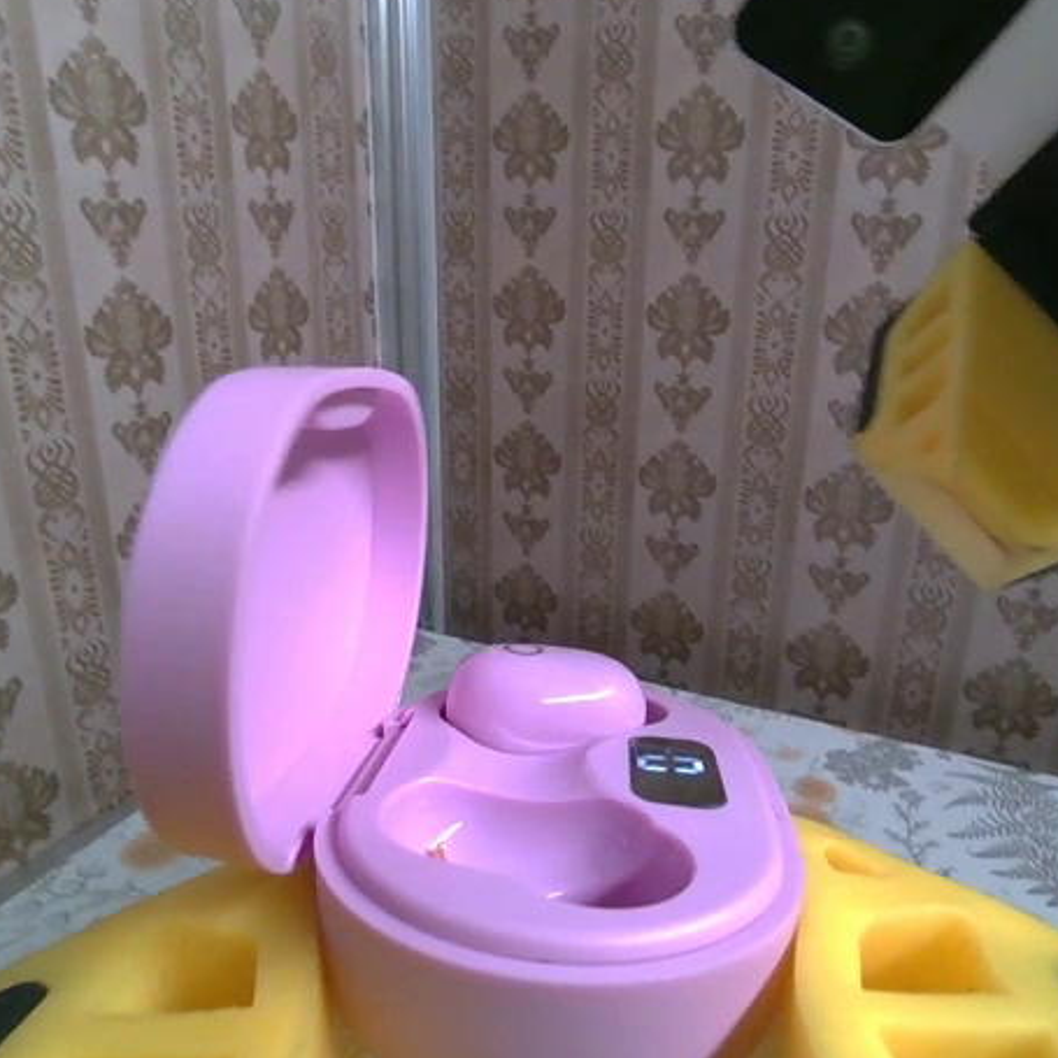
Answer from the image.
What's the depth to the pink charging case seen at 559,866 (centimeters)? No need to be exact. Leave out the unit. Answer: 7
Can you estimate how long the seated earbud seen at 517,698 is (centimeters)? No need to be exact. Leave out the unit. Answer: 2
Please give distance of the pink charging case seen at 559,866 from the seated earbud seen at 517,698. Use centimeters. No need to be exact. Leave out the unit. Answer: 2
